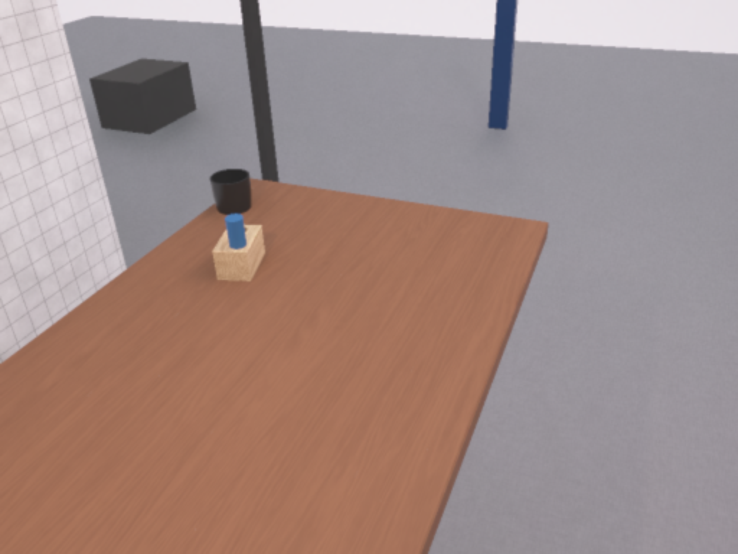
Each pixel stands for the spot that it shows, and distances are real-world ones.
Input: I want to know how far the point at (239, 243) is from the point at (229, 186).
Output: 0.194 m
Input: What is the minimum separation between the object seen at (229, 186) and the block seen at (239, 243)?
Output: 0.117 m
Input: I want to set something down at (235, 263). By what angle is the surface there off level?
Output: 90°
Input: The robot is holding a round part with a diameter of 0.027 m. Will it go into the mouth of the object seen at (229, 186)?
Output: yes
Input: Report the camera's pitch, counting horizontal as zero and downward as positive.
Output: 32°
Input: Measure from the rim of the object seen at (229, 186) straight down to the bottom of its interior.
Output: 0.047 m
